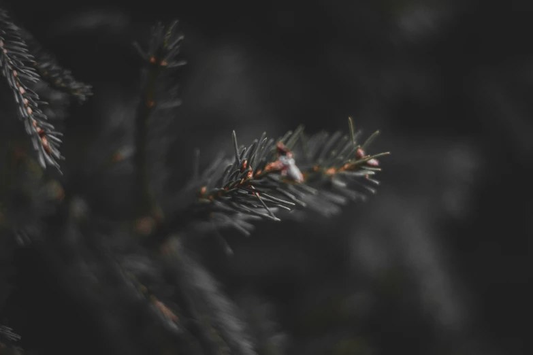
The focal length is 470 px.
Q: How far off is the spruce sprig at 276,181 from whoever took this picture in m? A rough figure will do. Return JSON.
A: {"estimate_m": 0.16}
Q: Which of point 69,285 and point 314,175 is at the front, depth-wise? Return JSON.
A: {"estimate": "point 314,175"}
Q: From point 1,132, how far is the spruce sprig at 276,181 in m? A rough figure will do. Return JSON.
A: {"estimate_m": 0.15}
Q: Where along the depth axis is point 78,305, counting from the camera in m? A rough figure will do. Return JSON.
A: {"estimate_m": 0.23}
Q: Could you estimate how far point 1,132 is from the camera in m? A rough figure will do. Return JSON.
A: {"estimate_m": 0.23}
